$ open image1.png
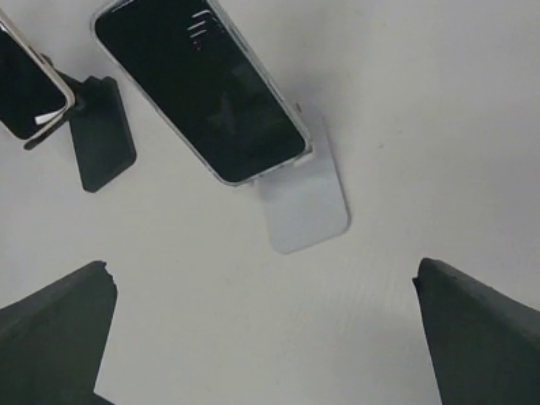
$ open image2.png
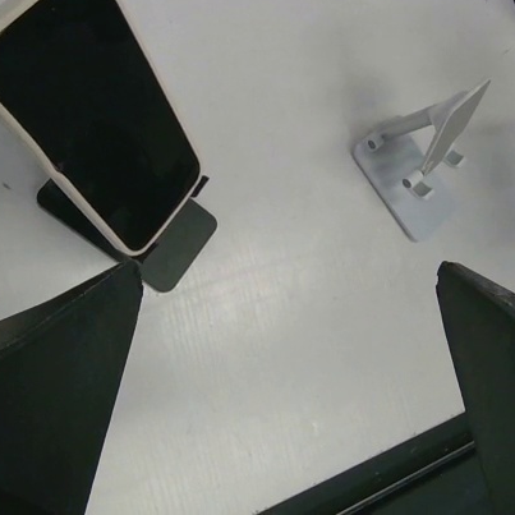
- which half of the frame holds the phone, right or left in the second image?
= left
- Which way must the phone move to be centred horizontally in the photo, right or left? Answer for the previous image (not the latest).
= right
